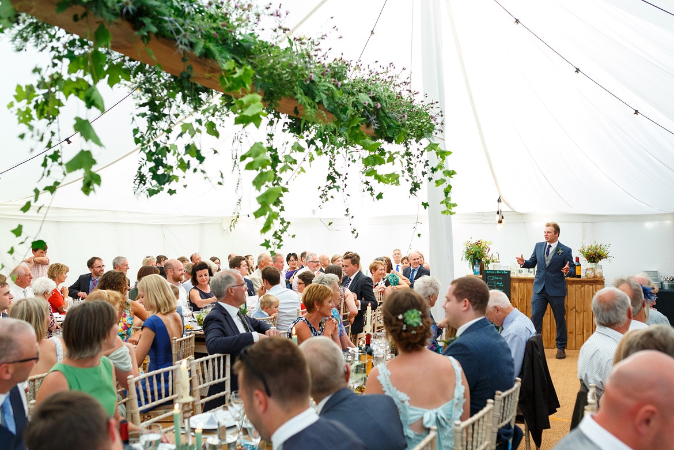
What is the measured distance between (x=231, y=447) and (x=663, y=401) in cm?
176

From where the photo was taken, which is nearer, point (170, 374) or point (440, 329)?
point (170, 374)

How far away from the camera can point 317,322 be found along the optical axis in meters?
4.38

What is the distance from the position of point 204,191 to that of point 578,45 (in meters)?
7.24

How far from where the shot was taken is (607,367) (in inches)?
131

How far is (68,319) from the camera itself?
9.12 feet

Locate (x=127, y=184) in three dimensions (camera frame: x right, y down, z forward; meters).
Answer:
(-3.57, -0.68, 9.16)

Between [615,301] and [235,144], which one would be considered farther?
[235,144]

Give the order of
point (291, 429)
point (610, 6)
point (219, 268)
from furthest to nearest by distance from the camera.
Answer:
point (219, 268)
point (610, 6)
point (291, 429)

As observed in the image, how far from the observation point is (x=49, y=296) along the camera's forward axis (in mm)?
6105

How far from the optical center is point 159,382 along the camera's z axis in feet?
15.0

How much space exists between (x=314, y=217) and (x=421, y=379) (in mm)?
11708

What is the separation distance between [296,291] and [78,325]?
5254 mm

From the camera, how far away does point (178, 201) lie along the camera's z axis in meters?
10.8

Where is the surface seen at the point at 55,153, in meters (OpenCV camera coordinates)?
(-1.06, -0.27, 2.02)

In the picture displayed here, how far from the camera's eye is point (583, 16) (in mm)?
5379

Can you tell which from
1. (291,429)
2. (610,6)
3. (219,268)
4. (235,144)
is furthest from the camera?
(219,268)

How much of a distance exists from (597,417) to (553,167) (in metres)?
7.70

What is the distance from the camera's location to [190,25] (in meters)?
2.10

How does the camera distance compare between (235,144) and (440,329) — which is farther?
(235,144)

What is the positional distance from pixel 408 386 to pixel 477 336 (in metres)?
0.78

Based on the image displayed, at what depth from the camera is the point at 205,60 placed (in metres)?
2.23

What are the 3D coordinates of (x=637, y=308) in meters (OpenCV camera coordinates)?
(2.35, 0.65, 4.19)
